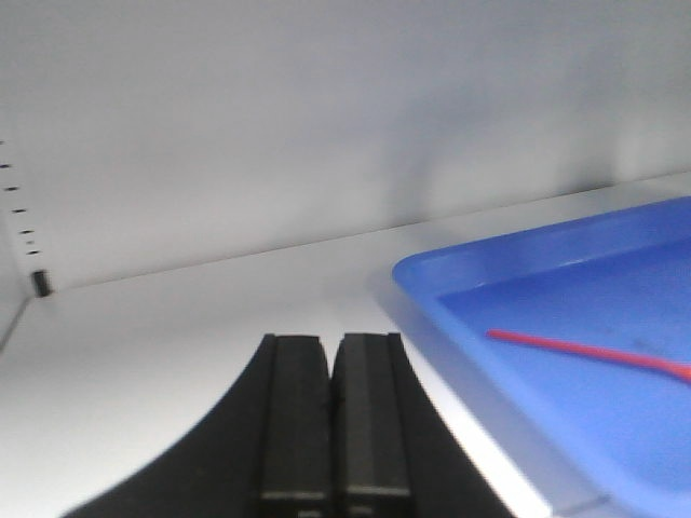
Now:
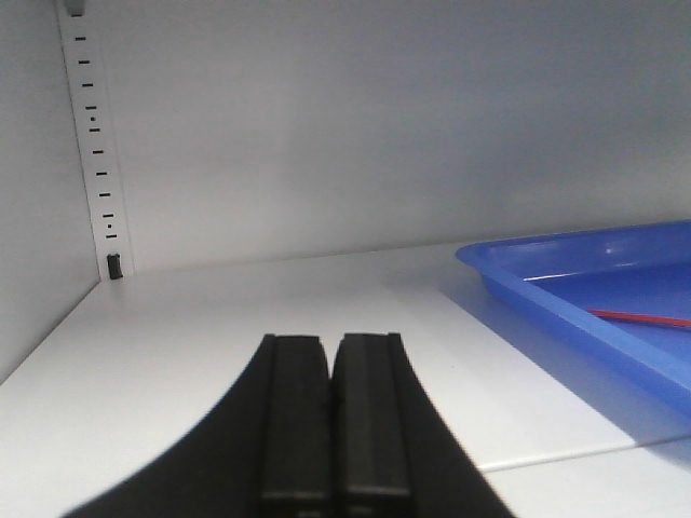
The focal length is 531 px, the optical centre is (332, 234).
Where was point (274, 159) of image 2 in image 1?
[201, 159]
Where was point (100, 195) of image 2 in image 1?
[14, 212]
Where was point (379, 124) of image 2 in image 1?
[309, 116]
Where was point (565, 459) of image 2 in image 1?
out of view
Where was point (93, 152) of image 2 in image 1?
[1, 167]
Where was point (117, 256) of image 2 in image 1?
[44, 272]
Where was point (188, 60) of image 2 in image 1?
[94, 61]
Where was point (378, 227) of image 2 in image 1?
[314, 218]
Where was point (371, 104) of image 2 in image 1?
[300, 95]
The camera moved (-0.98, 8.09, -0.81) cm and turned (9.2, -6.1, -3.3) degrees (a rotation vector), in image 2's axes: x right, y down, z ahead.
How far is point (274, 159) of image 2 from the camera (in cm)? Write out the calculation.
Match in image 1: (201, 159)
Lens distortion: small
Without the rotation = (201, 159) rotated by (-9.2, 6.1, 3.3) degrees = (263, 240)
Parallax in y = 240 - 159 = 81 px
Pixels from centre = 240 - 234 = 6 px
Depth = (focal length * move down - pixels from centre * move ahead) / parallax = (531 * 8.09 - 6 * (-0.81)) / 81 = (4295.79 - (-4.86)) / 81 = 4300.65 / 81 = 53.1 cm
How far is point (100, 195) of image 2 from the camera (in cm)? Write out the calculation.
Match in image 1: (14, 212)
Lens distortion: small
Without the rotation = (14, 212) rotated by (-9.2, 6.1, 3.3) degrees = (85, 281)
Parallax in y = 281 - 195 = 86 px
Pixels from centre = 281 - 234 = 47 px
Depth = (focal length * move down - pixels from centre * move ahead) / parallax = (531 * 8.09 - 47 * (-0.81)) / 86 = (4295.79 - (-38.07)) / 86 = 4333.86 / 86 = 50.4 cm
